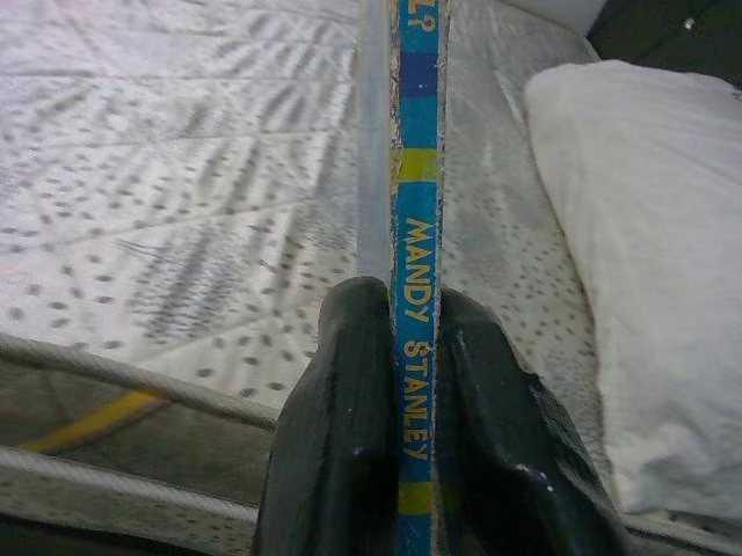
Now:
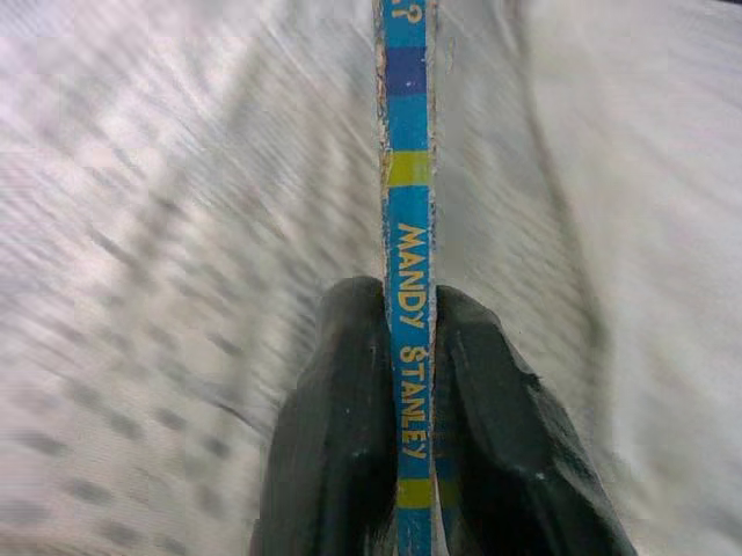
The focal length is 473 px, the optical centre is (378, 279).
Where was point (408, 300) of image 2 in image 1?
moved
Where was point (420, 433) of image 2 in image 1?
moved
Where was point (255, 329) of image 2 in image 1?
hidden
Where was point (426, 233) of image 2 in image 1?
moved
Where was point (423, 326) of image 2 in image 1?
moved
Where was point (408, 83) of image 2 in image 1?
moved
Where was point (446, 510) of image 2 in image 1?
on the gripper
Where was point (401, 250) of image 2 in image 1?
moved
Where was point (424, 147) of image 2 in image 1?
moved
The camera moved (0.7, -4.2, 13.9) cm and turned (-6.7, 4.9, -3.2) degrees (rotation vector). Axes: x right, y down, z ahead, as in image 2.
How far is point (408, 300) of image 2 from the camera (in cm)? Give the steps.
Match in image 1: it moved, so can't triangulate
Depth by eye ≈ 7.3 cm
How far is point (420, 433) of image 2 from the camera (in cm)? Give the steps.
Match in image 1: it moved, so can't triangulate
Depth by eye ≈ 7.7 cm
